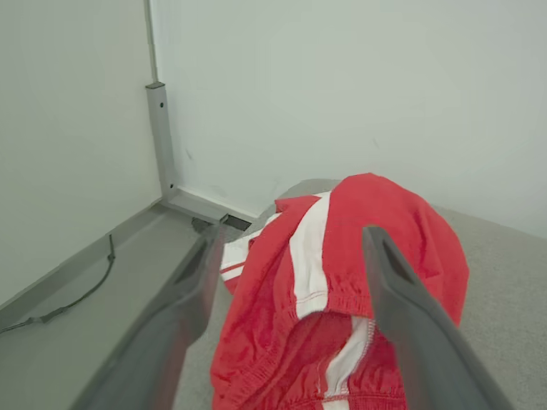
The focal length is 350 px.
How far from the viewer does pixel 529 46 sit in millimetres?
482

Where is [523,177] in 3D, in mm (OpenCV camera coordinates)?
(419, -46, 566)

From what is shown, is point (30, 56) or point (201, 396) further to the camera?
point (30, 56)

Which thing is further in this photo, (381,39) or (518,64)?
(381,39)

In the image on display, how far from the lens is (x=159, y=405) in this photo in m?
0.06

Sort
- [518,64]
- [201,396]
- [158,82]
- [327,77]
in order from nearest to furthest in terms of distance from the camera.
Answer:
[201,396] → [518,64] → [327,77] → [158,82]

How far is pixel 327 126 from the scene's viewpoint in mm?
685

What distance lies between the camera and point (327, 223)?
278 mm

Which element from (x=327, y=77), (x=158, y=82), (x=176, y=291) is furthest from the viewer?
(x=158, y=82)

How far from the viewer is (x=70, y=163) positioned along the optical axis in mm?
651

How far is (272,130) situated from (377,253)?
0.68m

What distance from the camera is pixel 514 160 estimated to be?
0.56 meters

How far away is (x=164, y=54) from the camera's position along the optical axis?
781 millimetres

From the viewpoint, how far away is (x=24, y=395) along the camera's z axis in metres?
0.52

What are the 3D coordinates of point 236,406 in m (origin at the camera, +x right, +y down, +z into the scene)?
(-0.024, 0.128, 0.223)

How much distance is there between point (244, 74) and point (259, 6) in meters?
0.13

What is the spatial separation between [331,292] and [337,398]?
0.267ft

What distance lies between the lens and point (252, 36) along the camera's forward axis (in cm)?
67.0

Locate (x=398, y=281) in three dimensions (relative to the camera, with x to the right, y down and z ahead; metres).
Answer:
(0.029, 0.018, 0.080)

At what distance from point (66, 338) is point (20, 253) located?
6.66 inches

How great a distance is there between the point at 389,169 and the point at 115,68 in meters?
0.56

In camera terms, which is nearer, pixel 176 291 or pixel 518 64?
pixel 176 291

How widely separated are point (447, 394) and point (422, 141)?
623 mm
